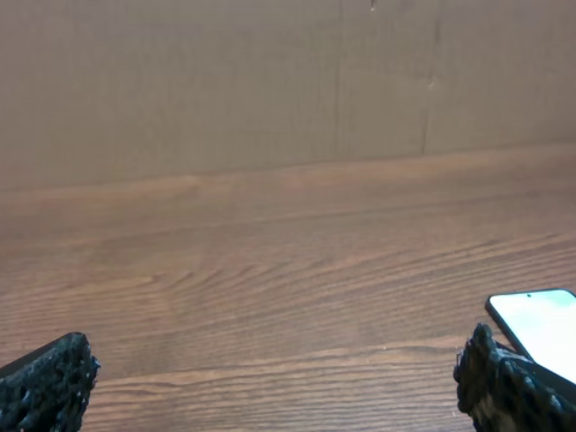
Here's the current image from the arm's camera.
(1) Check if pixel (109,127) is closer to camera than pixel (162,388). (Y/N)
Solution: N.
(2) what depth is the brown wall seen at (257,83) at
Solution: 56.8 cm, roughly.
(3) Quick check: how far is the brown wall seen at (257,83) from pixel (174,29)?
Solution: Approximately 13.2 cm.
